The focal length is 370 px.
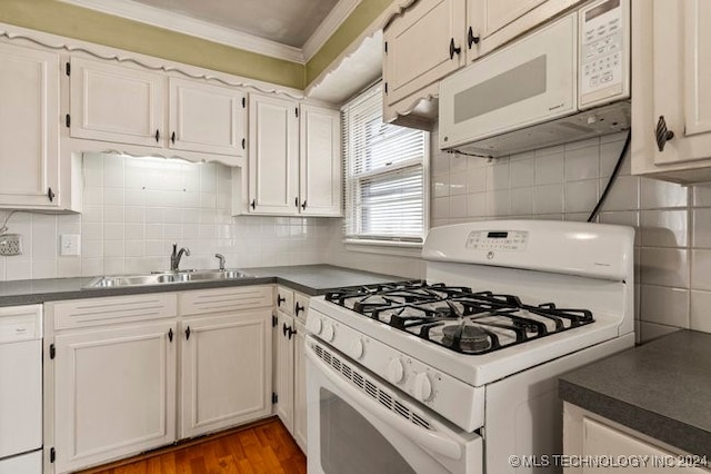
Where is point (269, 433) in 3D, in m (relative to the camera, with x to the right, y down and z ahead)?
(-0.50, 1.15, 2.14)

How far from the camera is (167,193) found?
96.7 inches

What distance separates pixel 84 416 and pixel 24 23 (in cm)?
202

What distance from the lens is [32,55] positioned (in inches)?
73.4

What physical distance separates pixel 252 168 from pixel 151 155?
1.94 feet

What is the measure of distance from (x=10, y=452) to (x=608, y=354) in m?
2.37

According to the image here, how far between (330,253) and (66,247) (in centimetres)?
171

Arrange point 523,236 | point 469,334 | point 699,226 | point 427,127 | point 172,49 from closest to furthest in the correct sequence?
point 469,334, point 699,226, point 523,236, point 427,127, point 172,49

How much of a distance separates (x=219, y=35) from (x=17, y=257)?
5.86 feet

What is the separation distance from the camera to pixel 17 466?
163 centimetres

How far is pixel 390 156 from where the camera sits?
232cm

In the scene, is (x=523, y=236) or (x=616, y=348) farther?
(x=523, y=236)

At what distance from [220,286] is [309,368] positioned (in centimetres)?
94

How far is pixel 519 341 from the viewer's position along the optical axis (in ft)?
2.68

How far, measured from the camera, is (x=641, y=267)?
113 centimetres

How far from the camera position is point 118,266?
7.58 ft

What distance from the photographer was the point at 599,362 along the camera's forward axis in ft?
2.67

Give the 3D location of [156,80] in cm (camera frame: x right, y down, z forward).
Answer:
(-117, -92, 215)

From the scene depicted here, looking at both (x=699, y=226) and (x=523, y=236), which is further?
(x=523, y=236)

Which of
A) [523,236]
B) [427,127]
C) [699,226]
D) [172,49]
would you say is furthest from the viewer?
[172,49]

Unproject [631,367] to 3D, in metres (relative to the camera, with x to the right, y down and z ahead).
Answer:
(0.59, 0.28, 0.78)

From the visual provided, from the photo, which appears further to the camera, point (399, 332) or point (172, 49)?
point (172, 49)

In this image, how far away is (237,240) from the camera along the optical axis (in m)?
2.69
